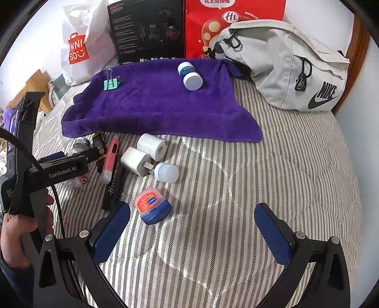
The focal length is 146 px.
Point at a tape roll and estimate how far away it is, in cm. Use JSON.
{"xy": [152, 146], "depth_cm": 17.5}
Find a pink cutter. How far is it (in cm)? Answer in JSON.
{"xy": [110, 159], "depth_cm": 17.7}
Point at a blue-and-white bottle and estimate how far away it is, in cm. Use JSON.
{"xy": [190, 75], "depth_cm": 23.7}
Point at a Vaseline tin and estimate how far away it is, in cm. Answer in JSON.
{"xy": [153, 205], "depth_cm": 14.6}
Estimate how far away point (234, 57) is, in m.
0.220
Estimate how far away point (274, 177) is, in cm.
18.0
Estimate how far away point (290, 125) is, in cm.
23.0
